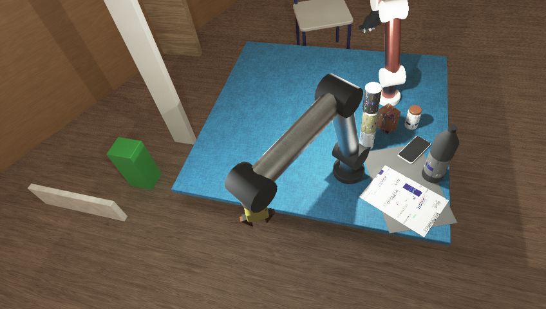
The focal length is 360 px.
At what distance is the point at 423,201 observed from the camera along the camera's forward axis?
1488 mm

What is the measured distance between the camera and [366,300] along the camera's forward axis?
2.000 meters

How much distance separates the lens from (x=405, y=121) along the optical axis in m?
1.732

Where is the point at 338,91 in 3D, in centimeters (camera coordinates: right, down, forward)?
(20.1, -19.5, 110.0)

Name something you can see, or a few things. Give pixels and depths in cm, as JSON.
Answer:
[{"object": "can", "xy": [371, 97], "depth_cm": 141.8}, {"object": "box", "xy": [388, 118], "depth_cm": 165.0}, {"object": "jar", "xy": [413, 117], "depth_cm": 165.9}]

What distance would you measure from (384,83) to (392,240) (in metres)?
1.007

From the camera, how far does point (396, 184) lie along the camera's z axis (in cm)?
155.2

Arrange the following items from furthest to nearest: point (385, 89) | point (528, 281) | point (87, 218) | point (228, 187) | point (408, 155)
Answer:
point (87, 218) > point (528, 281) > point (385, 89) > point (408, 155) > point (228, 187)

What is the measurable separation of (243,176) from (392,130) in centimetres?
99.2

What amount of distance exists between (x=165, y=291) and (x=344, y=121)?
1597 millimetres

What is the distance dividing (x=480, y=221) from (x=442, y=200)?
960 mm

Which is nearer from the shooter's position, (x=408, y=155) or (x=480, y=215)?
(x=408, y=155)

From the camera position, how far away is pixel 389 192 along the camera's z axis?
5.023ft

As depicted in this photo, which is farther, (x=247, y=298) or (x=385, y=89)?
(x=247, y=298)

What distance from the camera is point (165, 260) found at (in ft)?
7.457

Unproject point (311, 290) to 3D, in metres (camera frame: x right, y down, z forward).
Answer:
(0.225, 0.785, 2.066)

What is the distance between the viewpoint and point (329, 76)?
113.7cm

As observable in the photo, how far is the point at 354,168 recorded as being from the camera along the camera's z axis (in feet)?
4.829
